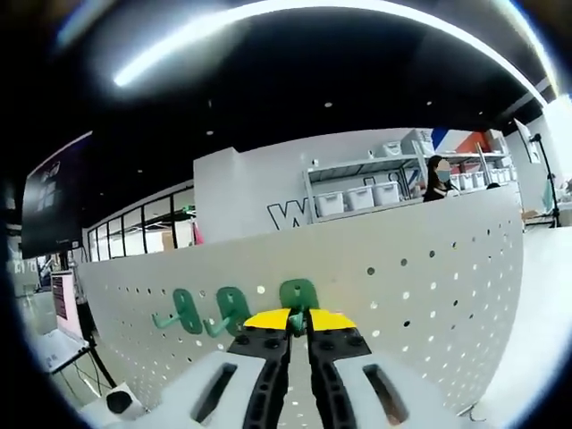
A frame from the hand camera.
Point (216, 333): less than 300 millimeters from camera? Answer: yes
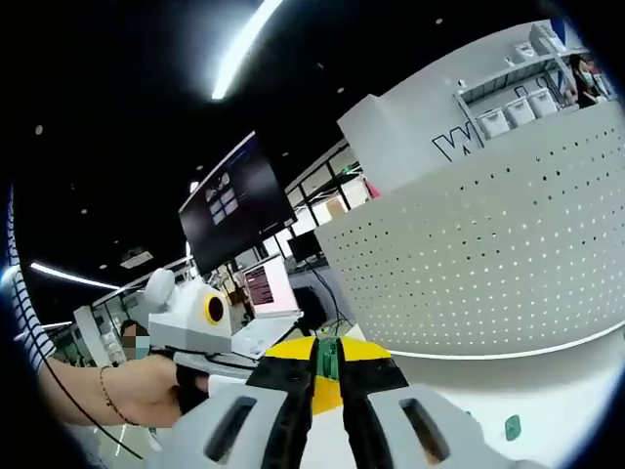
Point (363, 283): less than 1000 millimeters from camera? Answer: yes
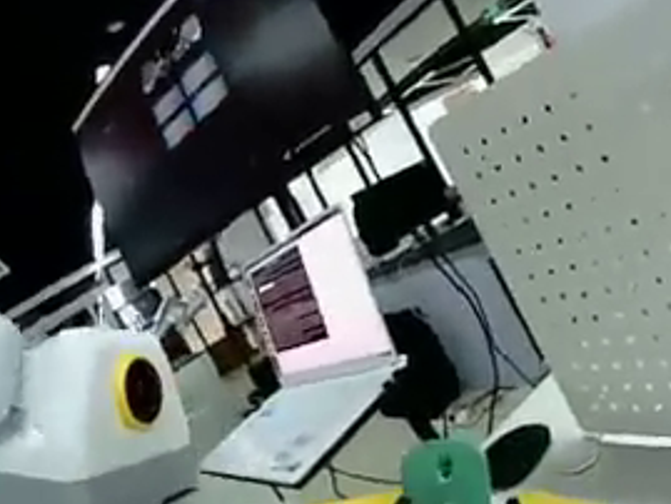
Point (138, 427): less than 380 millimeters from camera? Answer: yes
